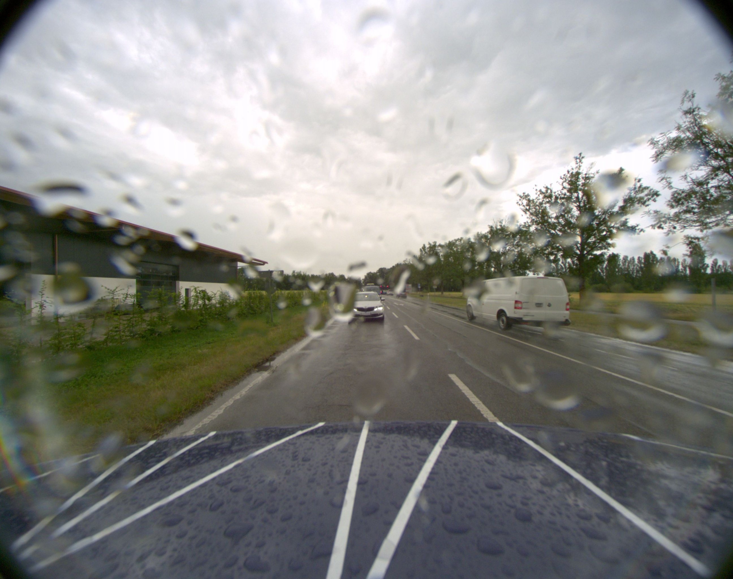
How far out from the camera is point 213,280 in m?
39.1

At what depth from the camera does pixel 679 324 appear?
1283 centimetres

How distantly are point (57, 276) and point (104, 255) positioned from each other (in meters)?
4.06

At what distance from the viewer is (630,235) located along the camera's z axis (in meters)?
19.3

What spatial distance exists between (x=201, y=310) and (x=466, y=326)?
11.5 meters

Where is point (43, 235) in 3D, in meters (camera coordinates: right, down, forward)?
(-23.62, -4.14, 18.74)

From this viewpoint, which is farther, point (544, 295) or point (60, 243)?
point (60, 243)

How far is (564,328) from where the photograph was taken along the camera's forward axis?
712 centimetres

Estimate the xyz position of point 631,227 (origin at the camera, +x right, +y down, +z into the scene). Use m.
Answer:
(18.88, -4.65, 18.43)

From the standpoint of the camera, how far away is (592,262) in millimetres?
20639

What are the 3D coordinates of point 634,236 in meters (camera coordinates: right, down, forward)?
(20.05, -4.22, 19.37)

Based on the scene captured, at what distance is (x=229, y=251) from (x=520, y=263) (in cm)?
3872

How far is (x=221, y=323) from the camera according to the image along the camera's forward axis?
1270cm

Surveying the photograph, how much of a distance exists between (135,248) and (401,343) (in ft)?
102

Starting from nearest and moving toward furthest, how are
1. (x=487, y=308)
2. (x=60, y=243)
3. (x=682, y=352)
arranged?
(x=682, y=352) < (x=487, y=308) < (x=60, y=243)

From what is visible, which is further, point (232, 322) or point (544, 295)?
point (232, 322)

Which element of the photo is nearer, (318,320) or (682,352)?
(682,352)

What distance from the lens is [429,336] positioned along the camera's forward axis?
876cm

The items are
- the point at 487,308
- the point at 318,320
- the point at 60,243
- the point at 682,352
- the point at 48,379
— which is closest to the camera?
the point at 48,379

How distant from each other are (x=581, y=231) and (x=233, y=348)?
24.6 meters

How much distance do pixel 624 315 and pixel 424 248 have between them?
49.4 meters

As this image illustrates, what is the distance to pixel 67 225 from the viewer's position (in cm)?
2017

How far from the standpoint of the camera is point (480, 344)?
7.51 meters
